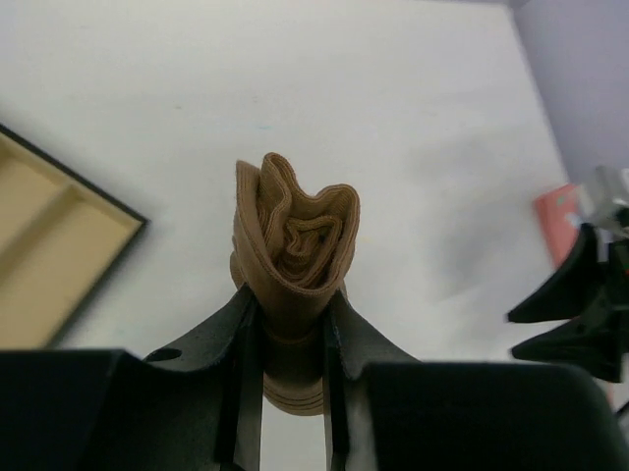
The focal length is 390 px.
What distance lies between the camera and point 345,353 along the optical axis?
76 millimetres

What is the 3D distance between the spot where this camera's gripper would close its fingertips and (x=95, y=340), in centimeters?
25.4

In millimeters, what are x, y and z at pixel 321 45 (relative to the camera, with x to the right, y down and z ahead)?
(11, -244, 485)

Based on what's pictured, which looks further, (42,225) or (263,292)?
(42,225)

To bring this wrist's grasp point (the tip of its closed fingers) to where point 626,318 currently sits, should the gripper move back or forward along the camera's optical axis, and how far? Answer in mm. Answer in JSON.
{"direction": "forward", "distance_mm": 105}

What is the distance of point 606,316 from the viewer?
0.848 feet

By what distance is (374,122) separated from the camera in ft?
1.641

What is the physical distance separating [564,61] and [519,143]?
6.48 inches

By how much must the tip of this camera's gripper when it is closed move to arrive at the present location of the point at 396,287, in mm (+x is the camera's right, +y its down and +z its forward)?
(107, 43, 319)

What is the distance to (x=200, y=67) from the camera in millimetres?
407

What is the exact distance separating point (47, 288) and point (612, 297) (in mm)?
416

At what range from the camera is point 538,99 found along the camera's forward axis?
68.6 cm

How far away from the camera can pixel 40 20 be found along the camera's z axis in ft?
1.136

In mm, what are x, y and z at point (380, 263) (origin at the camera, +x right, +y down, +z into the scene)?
(82, 31, 464)

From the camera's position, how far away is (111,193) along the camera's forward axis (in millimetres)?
346

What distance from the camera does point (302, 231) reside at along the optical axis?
126 millimetres

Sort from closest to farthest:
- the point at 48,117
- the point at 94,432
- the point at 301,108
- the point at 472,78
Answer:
1. the point at 94,432
2. the point at 48,117
3. the point at 301,108
4. the point at 472,78

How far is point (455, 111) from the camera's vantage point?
0.576 m

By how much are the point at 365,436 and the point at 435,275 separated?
49.6cm

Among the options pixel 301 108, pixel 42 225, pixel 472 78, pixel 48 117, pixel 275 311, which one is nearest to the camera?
pixel 275 311

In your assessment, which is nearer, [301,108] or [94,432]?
[94,432]

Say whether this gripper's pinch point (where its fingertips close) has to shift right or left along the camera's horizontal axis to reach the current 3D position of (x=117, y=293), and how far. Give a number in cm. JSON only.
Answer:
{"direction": "left", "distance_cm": 16.5}

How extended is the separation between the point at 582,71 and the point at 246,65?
559 mm

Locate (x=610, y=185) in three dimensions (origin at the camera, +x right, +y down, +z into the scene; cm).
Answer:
(18.9, -3.3, 24.1)

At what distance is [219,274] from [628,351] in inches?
13.45

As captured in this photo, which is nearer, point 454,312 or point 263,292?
point 263,292

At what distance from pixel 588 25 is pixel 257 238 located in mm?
752
